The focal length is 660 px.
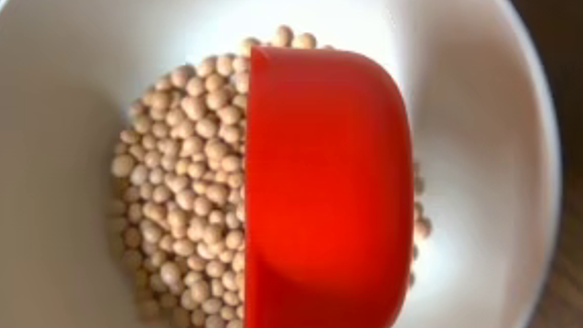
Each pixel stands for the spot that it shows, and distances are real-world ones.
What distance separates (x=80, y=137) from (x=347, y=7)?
9.9 cm

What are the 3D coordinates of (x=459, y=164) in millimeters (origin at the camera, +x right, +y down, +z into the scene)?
(50, 0, 205)

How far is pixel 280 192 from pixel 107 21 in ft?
0.458

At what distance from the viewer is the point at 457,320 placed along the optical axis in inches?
7.25

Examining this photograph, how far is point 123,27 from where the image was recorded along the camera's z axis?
217mm

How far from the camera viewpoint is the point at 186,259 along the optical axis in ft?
0.759

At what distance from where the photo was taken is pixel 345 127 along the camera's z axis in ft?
0.324

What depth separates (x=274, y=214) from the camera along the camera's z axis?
0.092 meters

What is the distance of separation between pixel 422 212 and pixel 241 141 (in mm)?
65

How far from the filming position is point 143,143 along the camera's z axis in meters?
0.237

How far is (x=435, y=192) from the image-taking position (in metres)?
0.218

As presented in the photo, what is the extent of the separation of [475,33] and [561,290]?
0.120m

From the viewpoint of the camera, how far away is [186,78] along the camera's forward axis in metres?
0.236

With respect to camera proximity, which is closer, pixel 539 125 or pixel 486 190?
pixel 539 125

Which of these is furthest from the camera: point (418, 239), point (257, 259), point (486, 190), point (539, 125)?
point (418, 239)

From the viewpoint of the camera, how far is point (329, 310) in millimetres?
94

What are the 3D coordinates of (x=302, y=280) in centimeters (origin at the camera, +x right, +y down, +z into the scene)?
(0.2, 1.6, 9.2)

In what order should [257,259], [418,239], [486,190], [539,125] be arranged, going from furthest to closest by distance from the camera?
1. [418,239]
2. [486,190]
3. [539,125]
4. [257,259]

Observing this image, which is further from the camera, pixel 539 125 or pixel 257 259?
pixel 539 125

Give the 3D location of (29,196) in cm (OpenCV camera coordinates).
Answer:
(-8.5, 1.0, 20.9)

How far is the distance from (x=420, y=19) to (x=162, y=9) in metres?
0.083
